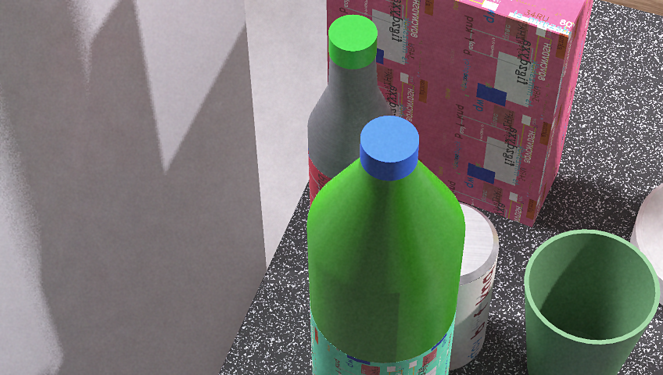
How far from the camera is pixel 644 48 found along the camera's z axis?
1.167m

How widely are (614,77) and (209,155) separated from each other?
1.466ft

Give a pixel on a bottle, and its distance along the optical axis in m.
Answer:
(384, 261), 0.751 m

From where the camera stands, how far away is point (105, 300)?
4.095 feet

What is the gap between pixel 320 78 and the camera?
6.490 feet

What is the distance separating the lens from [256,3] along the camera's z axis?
2062 mm

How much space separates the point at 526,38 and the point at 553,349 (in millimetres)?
200

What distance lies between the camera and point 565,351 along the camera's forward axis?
2.966 ft

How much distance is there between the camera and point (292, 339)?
1.010m

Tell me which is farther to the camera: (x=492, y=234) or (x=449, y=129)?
(x=449, y=129)

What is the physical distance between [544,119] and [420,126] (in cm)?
10.4

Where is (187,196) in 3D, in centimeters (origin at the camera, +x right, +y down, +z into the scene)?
(-14.1, 0.9, 138.7)

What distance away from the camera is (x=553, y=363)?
93.0 centimetres

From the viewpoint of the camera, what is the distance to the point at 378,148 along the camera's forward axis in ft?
2.357

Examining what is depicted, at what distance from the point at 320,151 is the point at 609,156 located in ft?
0.918

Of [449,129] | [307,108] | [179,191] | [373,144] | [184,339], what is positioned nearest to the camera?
[373,144]

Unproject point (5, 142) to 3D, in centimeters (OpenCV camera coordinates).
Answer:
(-22.2, -3.1, 96.8)

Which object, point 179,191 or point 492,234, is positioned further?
point 179,191
